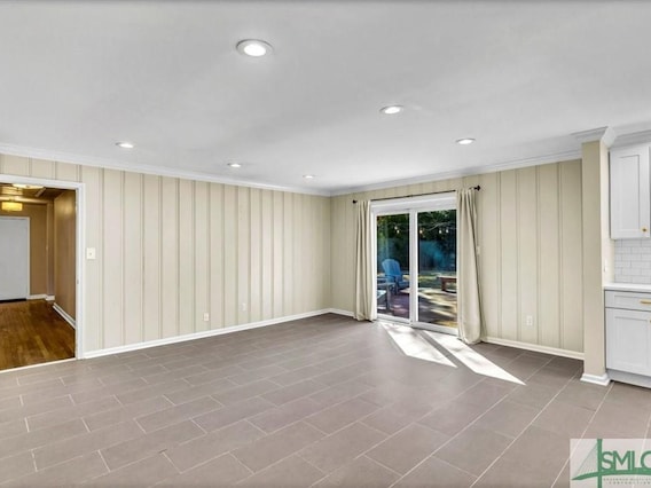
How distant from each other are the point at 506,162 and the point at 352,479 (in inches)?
170

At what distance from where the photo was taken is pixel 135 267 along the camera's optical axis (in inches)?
192

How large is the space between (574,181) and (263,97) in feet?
12.7

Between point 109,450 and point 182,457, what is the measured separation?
1.76 ft

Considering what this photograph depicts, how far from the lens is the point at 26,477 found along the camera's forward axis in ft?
7.02

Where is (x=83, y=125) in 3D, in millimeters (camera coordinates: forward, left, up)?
(3279, 2228, 1090)

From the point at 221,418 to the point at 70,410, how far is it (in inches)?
52.3

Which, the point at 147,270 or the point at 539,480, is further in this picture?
the point at 147,270

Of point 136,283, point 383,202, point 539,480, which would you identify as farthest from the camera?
point 383,202

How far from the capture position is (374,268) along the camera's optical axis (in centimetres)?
672

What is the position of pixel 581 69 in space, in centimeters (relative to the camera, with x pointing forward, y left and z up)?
(230, -162, 111)

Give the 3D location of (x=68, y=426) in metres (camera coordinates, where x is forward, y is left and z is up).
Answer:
(2.75, 1.98, -1.41)

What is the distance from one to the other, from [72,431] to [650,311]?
5.08 m

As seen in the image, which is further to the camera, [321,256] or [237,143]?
[321,256]

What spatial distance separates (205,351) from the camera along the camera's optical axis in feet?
15.6

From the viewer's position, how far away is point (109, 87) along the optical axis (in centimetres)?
251

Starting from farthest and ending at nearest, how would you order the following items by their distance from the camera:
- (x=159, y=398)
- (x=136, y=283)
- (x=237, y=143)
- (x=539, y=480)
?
(x=136, y=283), (x=237, y=143), (x=159, y=398), (x=539, y=480)

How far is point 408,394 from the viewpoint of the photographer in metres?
3.35

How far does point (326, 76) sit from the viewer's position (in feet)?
7.75

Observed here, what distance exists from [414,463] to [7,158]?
5.01 m

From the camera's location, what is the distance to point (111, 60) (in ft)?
7.01

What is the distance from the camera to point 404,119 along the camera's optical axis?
3.20 metres
